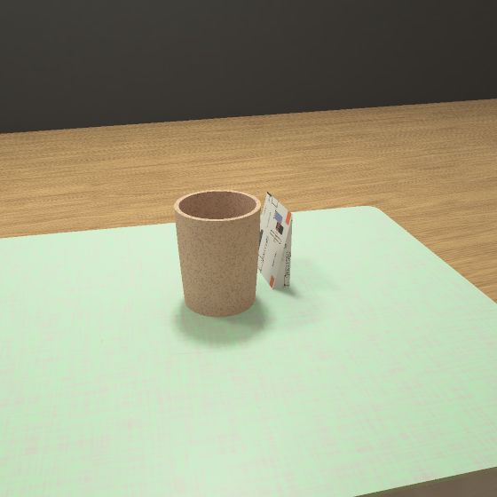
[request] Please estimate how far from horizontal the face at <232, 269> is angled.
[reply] 87°
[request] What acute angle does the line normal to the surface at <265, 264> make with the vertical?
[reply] 77°
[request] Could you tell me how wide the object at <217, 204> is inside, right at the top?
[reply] 5.7 cm
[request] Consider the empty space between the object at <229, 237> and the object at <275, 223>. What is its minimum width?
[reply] 1.6 cm
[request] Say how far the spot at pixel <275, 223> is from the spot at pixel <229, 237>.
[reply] 8.1 cm
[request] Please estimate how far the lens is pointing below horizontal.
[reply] 26°
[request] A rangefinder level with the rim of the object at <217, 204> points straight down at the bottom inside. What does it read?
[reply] 7.6 cm
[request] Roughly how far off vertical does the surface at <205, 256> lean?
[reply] 3°
